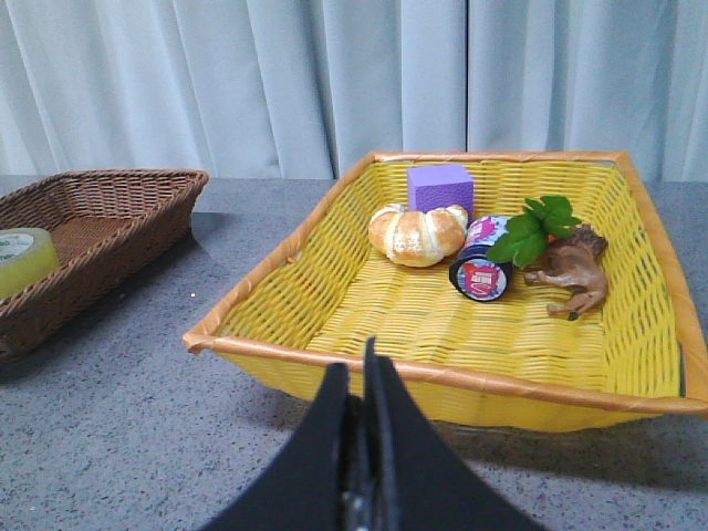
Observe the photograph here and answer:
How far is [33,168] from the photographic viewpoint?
0.982 metres

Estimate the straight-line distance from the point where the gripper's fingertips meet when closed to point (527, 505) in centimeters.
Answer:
22.9

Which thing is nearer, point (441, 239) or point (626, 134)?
point (441, 239)

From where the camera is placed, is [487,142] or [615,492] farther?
[487,142]

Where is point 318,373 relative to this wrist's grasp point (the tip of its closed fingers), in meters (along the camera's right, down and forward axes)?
(-0.022, 0.039, 0.202)

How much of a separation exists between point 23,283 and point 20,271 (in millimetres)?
11

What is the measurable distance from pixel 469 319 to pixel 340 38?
0.438 meters

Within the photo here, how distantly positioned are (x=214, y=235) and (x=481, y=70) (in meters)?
0.388

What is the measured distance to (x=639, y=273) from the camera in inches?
15.55

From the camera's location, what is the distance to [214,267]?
58.7 centimetres

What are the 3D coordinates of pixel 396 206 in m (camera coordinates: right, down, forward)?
(0.046, -0.046, 0.543)

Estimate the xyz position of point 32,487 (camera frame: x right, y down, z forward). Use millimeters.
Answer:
(-197, 145, 340)

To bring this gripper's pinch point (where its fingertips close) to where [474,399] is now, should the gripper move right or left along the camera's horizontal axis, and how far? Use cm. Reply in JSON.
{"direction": "right", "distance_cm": 6.5}

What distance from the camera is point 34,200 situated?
2.248 ft

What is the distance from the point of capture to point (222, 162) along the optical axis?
2.827ft

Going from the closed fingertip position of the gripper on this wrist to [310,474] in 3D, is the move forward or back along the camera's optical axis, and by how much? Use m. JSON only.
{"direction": "back", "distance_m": 0.043}

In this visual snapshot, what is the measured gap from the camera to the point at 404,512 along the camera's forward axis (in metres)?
0.064

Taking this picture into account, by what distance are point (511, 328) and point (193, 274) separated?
32.9 centimetres

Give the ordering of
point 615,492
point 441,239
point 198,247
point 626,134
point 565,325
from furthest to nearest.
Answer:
point 626,134, point 198,247, point 441,239, point 565,325, point 615,492

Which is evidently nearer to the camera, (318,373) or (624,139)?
(318,373)

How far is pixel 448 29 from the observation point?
2.190 ft

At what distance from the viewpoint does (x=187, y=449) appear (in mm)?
357

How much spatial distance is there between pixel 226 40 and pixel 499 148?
1.324 ft

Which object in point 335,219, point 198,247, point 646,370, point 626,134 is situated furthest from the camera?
point 626,134

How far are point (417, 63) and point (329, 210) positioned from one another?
10.91 inches

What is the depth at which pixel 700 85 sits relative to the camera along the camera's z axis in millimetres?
633

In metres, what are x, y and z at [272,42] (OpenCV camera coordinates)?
(-0.104, -0.281, 0.733)
